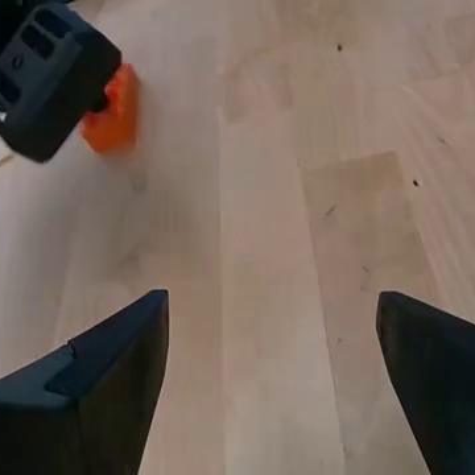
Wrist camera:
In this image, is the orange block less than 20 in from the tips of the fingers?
Yes.
